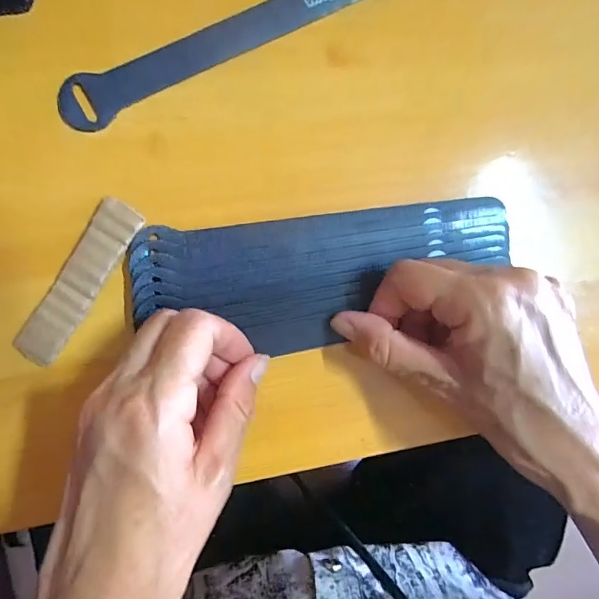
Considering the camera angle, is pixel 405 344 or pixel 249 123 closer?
pixel 405 344

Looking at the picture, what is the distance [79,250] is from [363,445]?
178 mm

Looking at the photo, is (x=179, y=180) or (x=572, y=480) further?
(x=179, y=180)

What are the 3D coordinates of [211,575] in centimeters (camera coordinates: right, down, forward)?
(-5.4, 17.0, 27.1)

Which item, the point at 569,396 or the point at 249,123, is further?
the point at 249,123

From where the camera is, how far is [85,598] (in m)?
0.15

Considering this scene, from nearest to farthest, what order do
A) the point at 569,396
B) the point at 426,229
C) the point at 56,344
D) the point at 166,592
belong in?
1. the point at 166,592
2. the point at 569,396
3. the point at 56,344
4. the point at 426,229

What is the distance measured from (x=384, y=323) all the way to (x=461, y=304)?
0.134 ft

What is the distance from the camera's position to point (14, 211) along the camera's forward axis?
22.4 cm

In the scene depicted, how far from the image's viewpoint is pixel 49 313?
21.1 centimetres

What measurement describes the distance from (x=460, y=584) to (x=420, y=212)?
0.759 feet

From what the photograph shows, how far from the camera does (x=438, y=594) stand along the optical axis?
26.8cm

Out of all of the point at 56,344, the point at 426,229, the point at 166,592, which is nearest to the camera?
the point at 166,592

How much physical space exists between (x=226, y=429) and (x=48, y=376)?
0.325 ft

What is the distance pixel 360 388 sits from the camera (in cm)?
23.9

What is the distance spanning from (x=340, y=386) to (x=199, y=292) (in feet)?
0.30

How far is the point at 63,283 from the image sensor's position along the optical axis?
0.21 meters

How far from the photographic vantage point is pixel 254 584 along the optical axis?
0.825 ft

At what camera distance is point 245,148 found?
0.796ft

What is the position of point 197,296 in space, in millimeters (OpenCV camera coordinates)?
(-53, -2, 229)

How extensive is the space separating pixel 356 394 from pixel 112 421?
127 millimetres

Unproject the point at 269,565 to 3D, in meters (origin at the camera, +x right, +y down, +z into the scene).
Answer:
(-0.018, 0.159, 0.264)

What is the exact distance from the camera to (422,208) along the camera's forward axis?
0.24 metres
